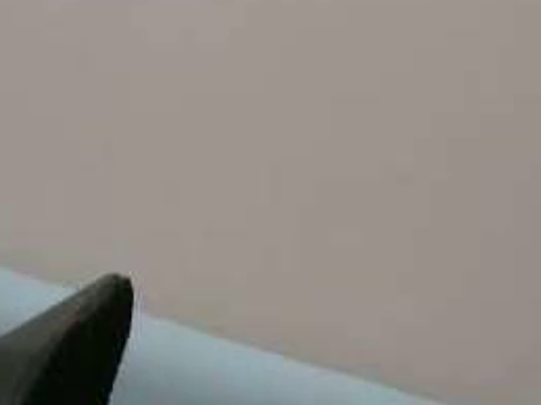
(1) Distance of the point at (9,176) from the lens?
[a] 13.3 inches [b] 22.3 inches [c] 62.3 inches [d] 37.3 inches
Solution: [b]
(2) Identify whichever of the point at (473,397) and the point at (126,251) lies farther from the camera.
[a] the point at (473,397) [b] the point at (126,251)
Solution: [b]
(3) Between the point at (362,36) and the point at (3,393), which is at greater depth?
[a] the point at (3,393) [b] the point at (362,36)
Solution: [b]
